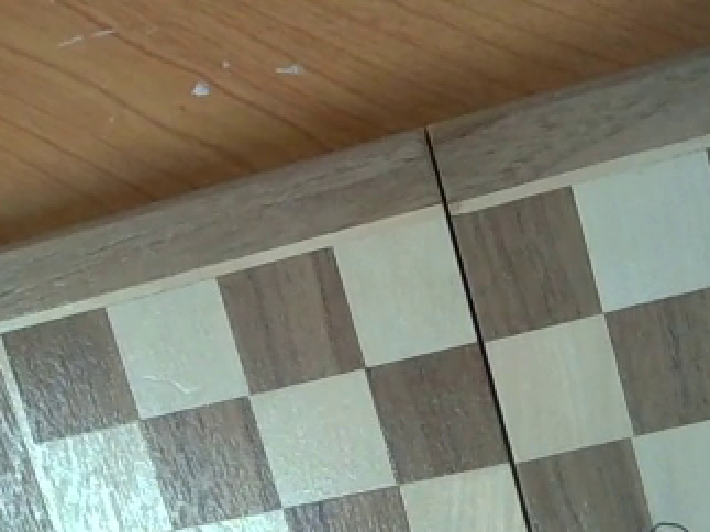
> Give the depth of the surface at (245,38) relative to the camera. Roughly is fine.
It's about 0.23 meters away.
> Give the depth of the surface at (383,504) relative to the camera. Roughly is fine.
It's about 0.22 meters away.
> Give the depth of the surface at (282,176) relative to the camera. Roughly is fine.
It's about 0.20 meters away.
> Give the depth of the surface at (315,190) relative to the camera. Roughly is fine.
It's about 0.20 meters away.
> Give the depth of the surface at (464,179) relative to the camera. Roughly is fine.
It's about 0.20 meters away.
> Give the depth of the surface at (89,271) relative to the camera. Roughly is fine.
It's about 0.21 meters away.
